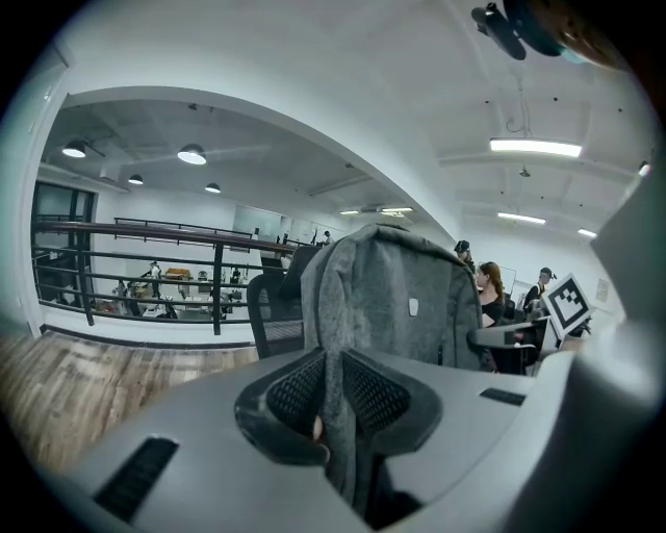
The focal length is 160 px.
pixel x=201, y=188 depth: 4.42 meters.
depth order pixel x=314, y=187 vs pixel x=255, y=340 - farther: Pixel x=314, y=187.
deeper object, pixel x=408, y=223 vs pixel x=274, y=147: Pixel x=408, y=223.
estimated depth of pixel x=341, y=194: 5.86 meters.
